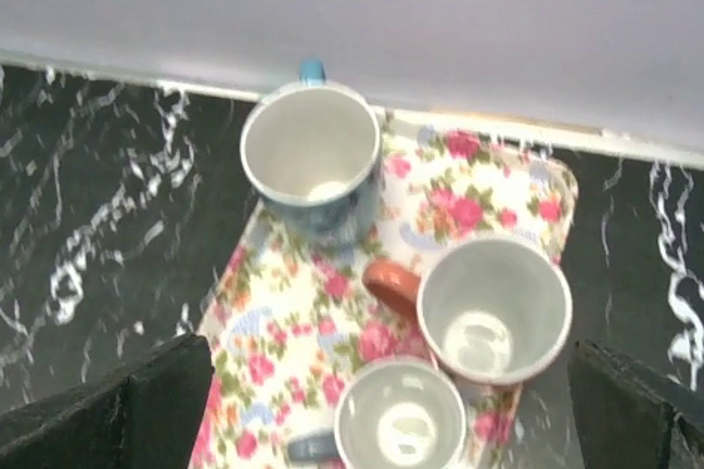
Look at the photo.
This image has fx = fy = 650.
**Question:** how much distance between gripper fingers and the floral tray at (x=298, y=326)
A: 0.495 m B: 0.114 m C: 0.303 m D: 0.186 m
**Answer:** C

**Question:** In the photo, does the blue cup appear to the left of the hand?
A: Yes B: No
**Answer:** A

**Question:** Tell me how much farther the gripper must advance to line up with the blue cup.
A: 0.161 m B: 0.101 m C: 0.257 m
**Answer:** C

